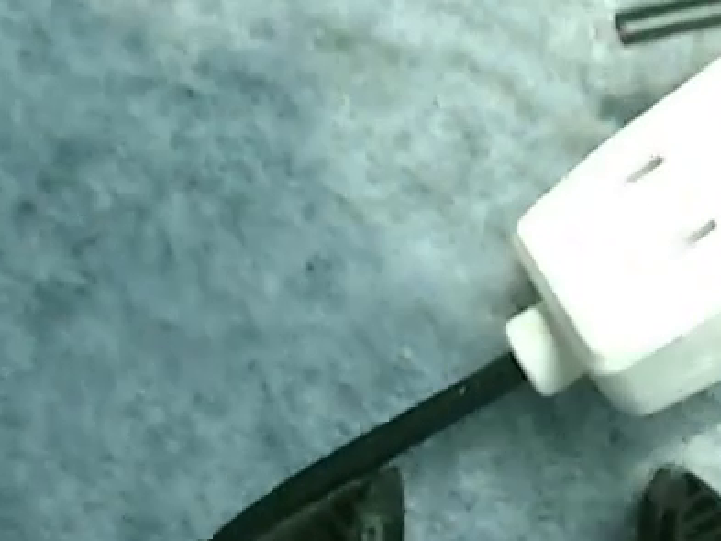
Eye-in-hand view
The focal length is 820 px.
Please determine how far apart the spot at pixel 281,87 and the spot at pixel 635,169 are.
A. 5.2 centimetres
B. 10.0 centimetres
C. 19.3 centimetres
A
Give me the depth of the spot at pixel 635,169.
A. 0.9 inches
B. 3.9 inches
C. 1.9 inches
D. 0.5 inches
B
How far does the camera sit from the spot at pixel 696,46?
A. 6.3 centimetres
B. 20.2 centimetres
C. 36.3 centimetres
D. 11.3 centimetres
D
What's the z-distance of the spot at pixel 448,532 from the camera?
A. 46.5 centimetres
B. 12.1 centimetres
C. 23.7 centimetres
B
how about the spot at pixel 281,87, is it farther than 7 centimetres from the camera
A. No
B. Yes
B
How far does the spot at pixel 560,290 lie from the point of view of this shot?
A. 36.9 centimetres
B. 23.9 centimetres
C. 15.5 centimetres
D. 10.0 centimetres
D
